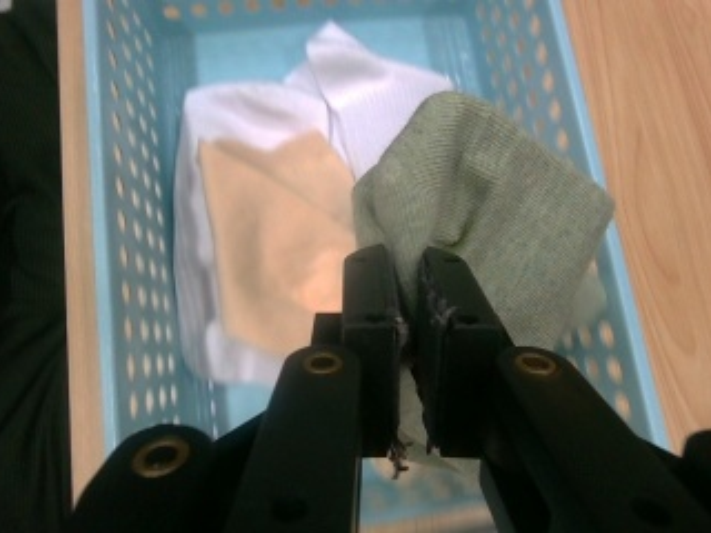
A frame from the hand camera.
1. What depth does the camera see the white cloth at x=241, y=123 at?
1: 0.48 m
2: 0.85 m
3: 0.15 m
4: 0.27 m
4
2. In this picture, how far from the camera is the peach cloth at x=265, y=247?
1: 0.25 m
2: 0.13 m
1
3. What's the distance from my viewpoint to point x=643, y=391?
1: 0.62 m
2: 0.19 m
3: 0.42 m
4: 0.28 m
2
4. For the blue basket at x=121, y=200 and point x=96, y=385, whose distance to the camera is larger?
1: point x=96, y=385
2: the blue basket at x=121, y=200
1
